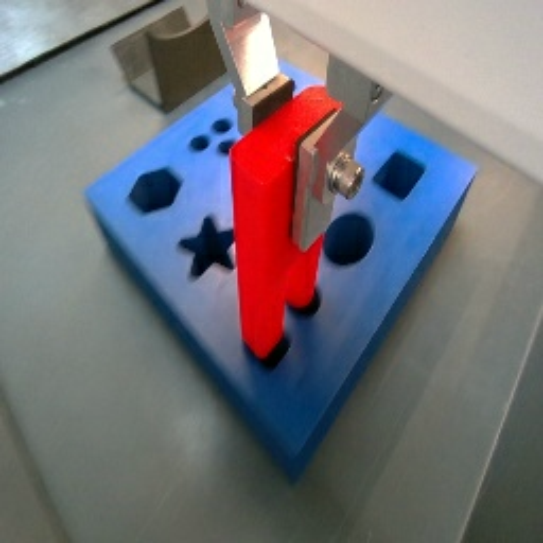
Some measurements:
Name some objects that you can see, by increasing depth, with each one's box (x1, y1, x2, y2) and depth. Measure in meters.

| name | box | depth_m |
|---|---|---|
| blue shape sorter block | [87, 87, 475, 477] | 0.231 |
| gray curved bracket | [112, 8, 225, 112] | 0.385 |

